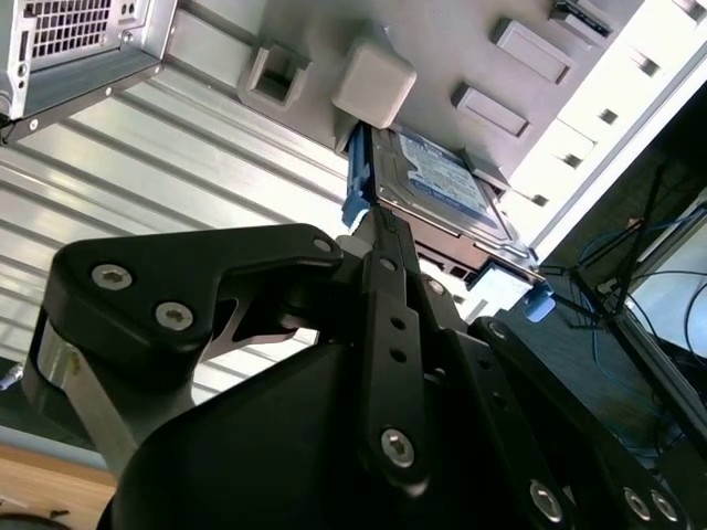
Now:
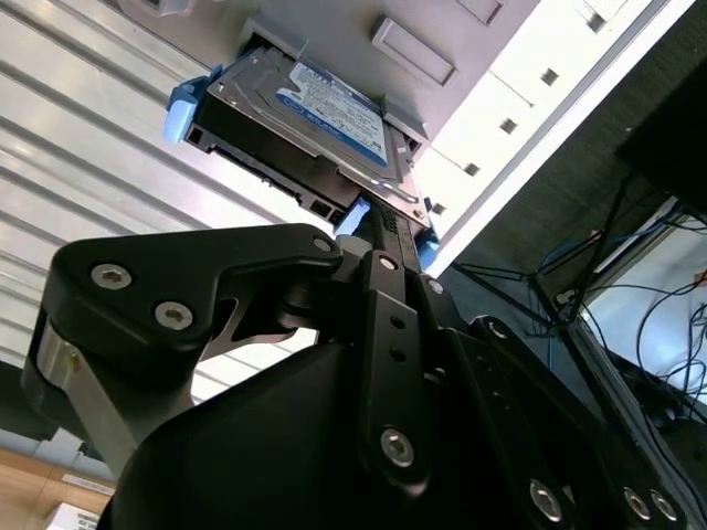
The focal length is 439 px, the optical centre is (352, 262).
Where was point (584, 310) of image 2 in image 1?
[629, 299]
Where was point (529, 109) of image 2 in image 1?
[592, 146]
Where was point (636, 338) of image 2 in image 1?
[684, 322]
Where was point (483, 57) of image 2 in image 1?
[551, 109]
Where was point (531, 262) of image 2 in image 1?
[570, 255]
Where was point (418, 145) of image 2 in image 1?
[502, 191]
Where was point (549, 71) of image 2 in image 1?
[608, 111]
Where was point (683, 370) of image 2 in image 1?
out of view
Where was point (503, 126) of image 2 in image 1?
[567, 161]
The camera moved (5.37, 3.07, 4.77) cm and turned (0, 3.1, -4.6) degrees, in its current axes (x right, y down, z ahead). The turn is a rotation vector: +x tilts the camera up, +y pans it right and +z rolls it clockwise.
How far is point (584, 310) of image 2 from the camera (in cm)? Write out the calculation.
In image 1: (629, 299)
Lens distortion: small
With the camera's turn undone = (629, 299) rotated by (0, -3.1, 4.6) degrees = (593, 318)
Disparity in x = 593 − 584 = 9 px, too small to triangulate
Depth ≈ 126.3 cm
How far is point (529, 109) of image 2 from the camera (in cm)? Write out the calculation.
In image 1: (592, 146)
Lens distortion: small
With the camera's turn undone = (592, 146) rotated by (0, -3.1, 4.6) degrees = (570, 167)
Disparity in y = 167 − 109 = 58 px
Pixels from centre = 167 − 262 = -95 px
Depth = (focal length × move down − pixels from centre × move ahead) / disparity = (439 × 3.07 − (-95) × 4.77) / 58 = (1347.73 − (-453.15)) / 58 = 1800.88 / 58 = 31.0 cm
